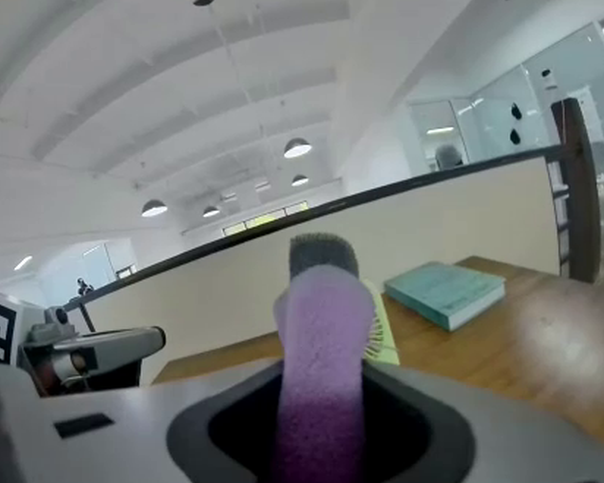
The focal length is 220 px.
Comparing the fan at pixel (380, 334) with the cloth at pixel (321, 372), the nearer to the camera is the cloth.
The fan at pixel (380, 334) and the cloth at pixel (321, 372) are 23.0 centimetres apart.
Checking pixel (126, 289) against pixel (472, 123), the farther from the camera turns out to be pixel (472, 123).
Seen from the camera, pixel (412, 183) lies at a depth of 56.1 centimetres.
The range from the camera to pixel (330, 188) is 534.7 centimetres.
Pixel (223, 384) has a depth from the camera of 7.5 centimetres.
